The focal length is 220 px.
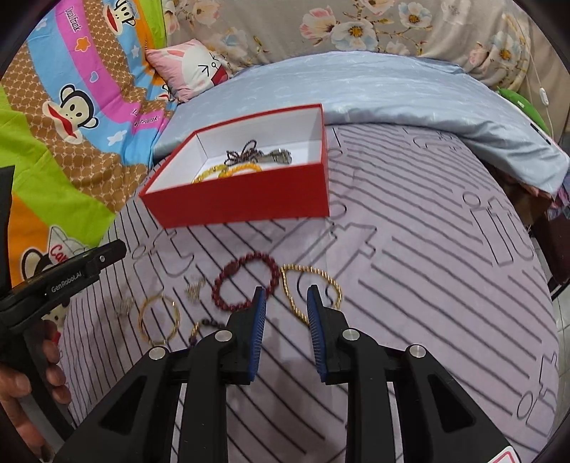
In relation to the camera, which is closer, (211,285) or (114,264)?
(211,285)

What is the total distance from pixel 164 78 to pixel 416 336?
1139mm

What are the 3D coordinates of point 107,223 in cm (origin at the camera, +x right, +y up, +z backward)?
(-38.5, 3.5, -36.0)

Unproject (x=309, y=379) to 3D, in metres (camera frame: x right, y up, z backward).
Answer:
(0.017, -0.102, -0.138)

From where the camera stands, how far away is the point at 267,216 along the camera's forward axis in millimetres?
236

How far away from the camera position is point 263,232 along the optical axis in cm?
23.3

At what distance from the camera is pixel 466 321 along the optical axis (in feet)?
0.413

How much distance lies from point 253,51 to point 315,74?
53.3cm

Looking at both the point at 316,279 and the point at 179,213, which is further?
the point at 179,213

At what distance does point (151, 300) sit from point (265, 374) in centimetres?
15.4

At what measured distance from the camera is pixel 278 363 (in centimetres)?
15.0

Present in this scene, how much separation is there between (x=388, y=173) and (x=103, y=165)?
0.592m

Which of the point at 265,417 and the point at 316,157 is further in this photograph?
the point at 316,157

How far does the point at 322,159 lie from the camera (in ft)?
0.622

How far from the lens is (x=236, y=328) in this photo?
86 millimetres

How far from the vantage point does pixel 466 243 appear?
0.165 m

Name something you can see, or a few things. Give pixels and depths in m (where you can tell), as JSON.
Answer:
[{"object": "dark red bead bracelet", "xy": [246, 281]}, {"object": "red box", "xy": [242, 203], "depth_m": 0.224}, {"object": "twisted gold bangle", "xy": [286, 290]}, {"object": "thin gold bangle", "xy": [159, 319]}]

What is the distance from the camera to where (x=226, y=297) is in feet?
0.641
